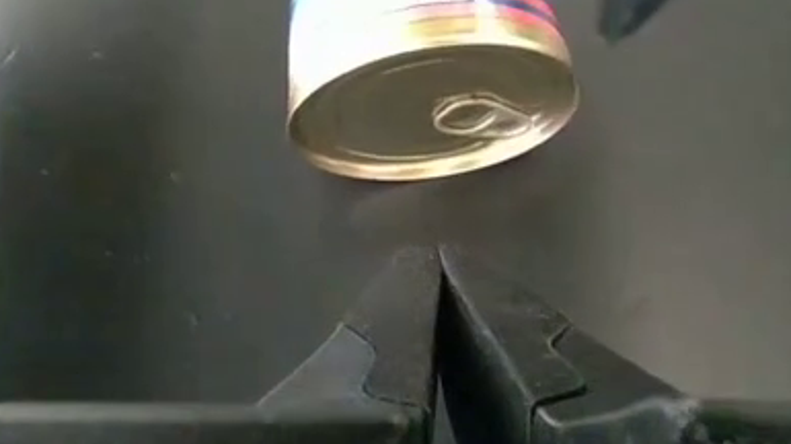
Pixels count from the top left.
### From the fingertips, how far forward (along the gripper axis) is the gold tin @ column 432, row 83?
approx. 0.069 m

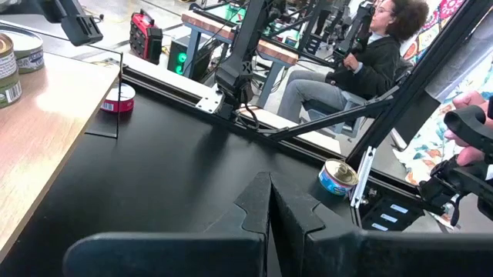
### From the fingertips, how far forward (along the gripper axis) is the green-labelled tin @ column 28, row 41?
approx. 0.279 m

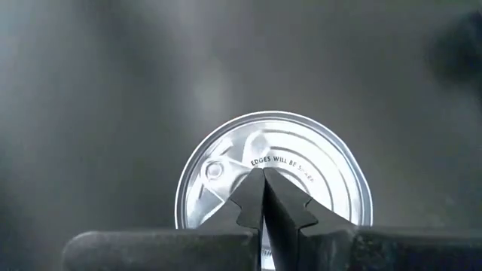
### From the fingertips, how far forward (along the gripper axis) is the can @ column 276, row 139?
approx. 0.028 m

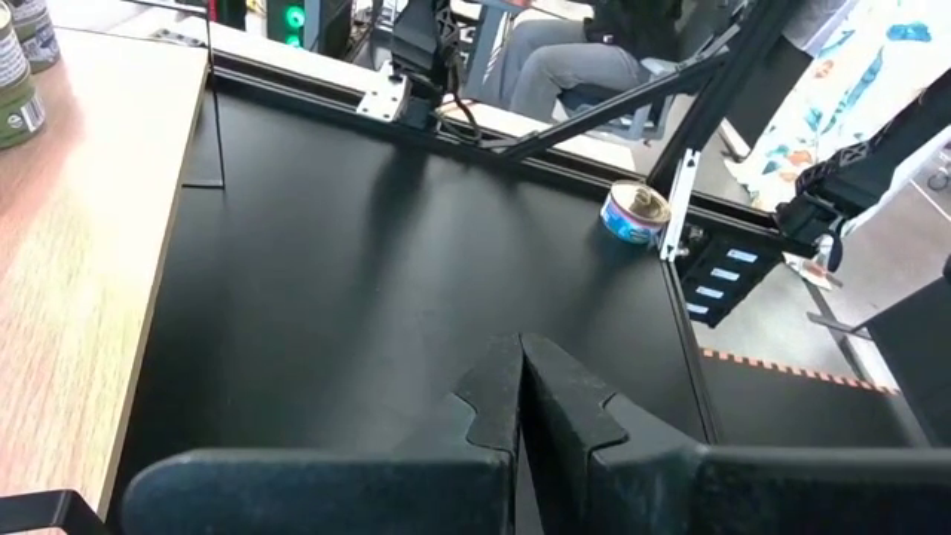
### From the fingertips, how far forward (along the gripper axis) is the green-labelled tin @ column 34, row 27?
approx. 0.261 m

